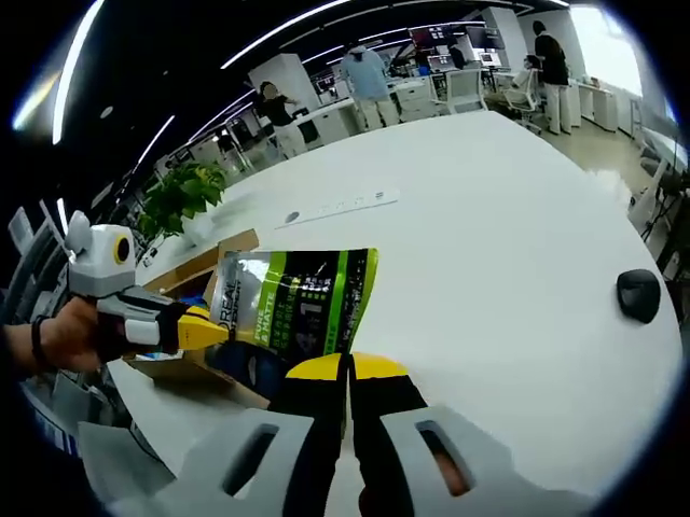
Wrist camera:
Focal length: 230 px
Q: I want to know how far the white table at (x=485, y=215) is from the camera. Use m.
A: 0.298
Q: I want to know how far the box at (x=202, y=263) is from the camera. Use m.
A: 0.482
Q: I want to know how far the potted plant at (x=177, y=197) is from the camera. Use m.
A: 0.571
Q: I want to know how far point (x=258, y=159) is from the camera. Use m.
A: 4.644
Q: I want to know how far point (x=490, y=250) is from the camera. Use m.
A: 0.254
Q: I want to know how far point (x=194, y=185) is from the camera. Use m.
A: 0.581
